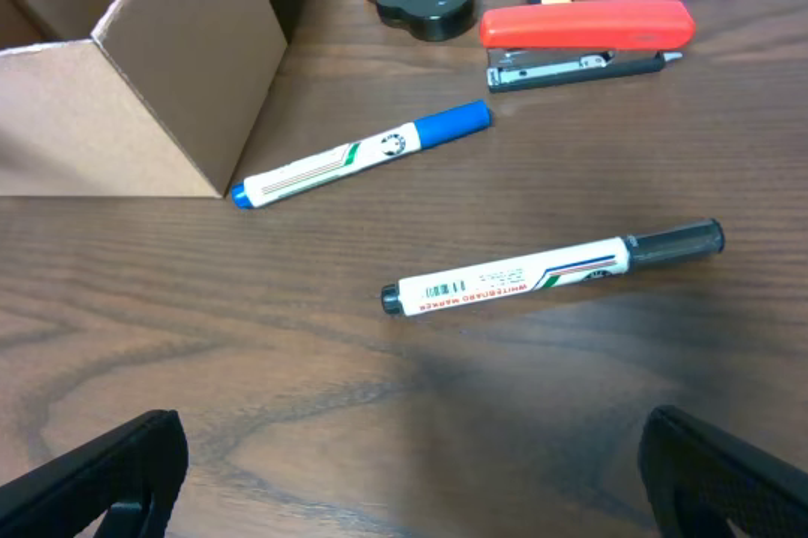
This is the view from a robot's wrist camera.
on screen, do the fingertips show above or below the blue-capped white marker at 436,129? below
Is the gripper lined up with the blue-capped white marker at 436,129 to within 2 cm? no
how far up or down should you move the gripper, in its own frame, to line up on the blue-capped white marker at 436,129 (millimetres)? 32 mm up
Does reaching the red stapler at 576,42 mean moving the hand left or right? right
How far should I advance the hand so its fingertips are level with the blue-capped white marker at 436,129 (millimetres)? 183 mm
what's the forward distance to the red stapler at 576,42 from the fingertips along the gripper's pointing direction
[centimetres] 19.5 cm
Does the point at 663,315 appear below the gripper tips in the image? no
